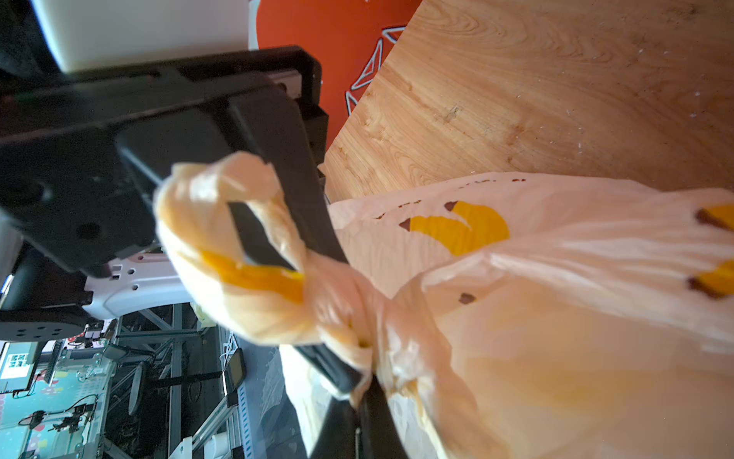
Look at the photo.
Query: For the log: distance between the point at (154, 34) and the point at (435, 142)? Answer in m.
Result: That's roughly 0.381 m.
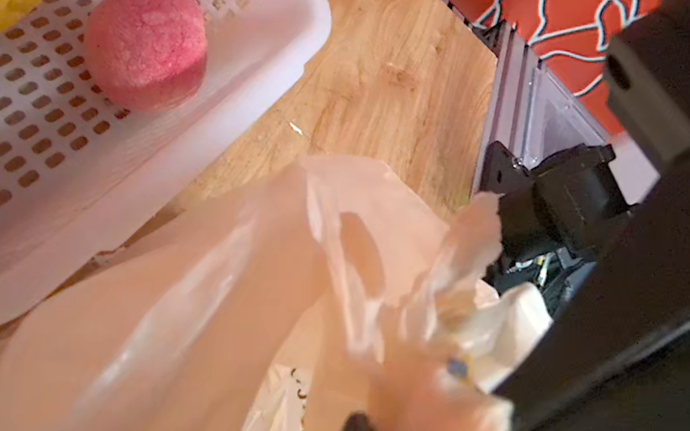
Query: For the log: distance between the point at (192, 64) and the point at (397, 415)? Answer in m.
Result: That's roughly 0.273 m.
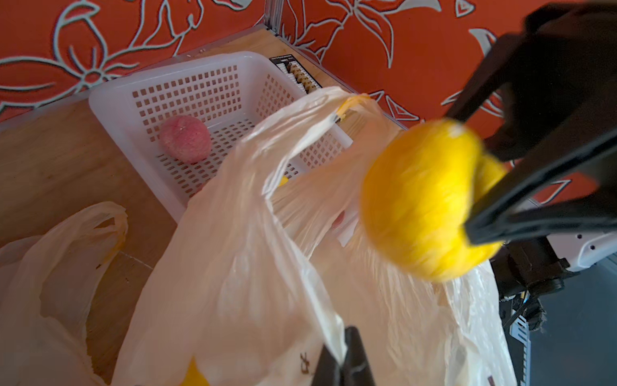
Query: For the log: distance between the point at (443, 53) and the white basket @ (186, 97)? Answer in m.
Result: That's roughly 0.546 m.
